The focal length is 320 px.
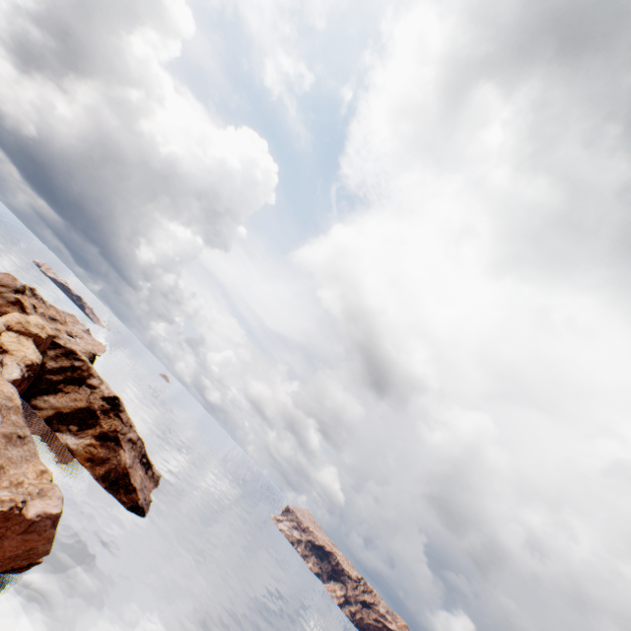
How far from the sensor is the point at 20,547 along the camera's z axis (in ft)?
80.2

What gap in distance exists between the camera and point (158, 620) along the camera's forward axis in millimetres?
39281

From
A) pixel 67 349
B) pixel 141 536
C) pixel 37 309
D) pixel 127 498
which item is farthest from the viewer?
pixel 37 309

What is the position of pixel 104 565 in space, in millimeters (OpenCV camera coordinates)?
(-26100, 30846, 38938)

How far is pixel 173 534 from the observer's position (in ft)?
199

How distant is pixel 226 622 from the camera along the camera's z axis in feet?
171

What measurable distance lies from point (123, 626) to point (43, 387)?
40.7 m

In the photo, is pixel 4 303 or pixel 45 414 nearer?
pixel 45 414

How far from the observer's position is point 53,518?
85.5 feet

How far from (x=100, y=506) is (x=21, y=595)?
21.9 metres

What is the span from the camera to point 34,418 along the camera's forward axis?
51.7 meters

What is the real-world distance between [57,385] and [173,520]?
35.6m

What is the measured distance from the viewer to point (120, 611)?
35500mm

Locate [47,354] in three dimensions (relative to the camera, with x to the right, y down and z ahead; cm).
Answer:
(-4955, 721, 5841)

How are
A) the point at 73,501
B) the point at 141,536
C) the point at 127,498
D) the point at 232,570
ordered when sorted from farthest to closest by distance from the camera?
the point at 232,570 > the point at 127,498 > the point at 141,536 > the point at 73,501

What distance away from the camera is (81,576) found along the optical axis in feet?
114

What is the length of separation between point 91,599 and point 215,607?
28.0 metres

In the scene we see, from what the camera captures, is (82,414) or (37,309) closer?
(82,414)

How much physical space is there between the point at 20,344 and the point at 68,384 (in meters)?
13.4

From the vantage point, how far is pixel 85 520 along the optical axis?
140 feet

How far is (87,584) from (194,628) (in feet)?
62.3

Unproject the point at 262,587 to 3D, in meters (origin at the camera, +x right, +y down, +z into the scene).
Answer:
(-13.29, 68.44, 79.50)

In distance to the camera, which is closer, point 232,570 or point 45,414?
point 45,414
